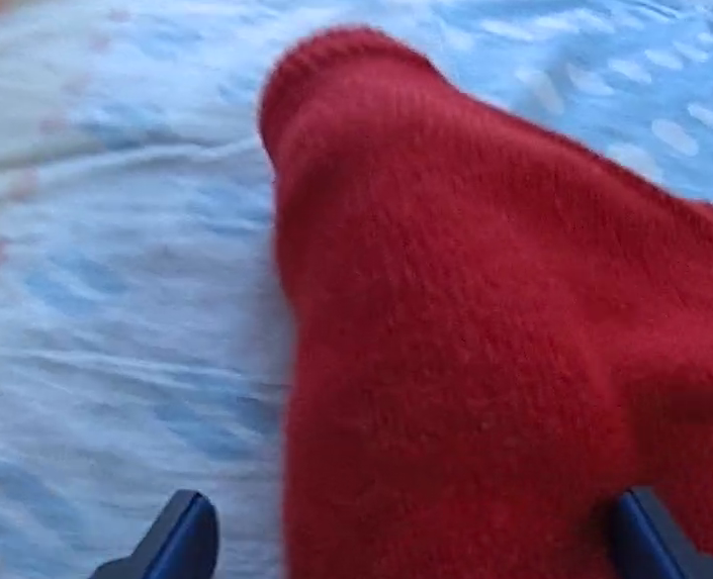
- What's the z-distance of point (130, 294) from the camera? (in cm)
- Roughly 16.4 centimeters from the viewpoint.
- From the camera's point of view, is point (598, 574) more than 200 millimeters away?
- no
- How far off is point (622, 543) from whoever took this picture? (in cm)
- Close to 9.2 centimeters.
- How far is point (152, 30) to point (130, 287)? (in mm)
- It comes to 161 millimeters.
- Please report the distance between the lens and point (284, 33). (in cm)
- Somewhere near 28.2 centimeters.
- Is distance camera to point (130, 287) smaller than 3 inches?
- no
